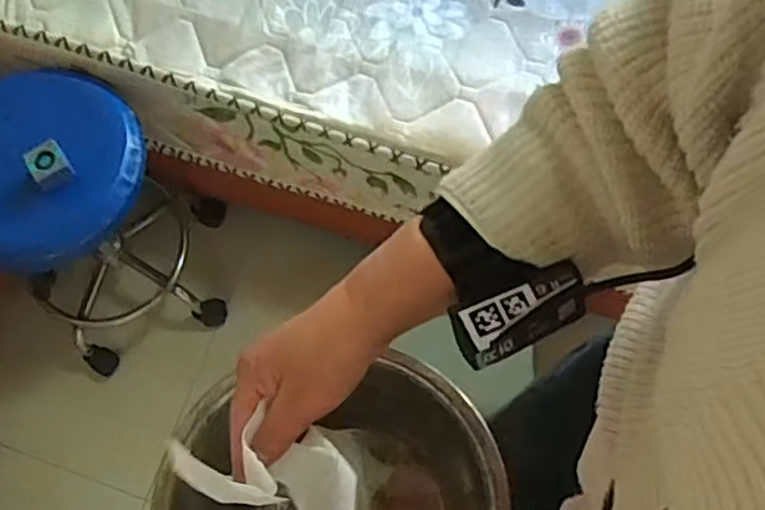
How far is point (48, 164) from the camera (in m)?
0.966
